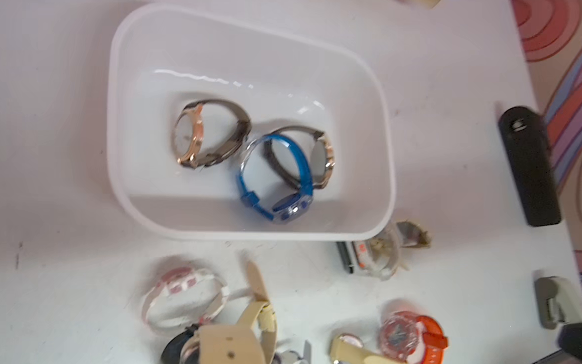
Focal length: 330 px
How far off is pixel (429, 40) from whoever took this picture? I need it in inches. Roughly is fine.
Close to 20 in.
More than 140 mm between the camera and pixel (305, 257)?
Yep
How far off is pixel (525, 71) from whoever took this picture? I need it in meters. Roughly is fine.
Roughly 0.63 m from the viewpoint.
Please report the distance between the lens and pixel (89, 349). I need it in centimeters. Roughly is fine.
I'd estimate 21 cm.
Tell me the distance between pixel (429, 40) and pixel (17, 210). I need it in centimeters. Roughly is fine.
Just about 52 cm.
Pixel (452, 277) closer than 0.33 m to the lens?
Nope
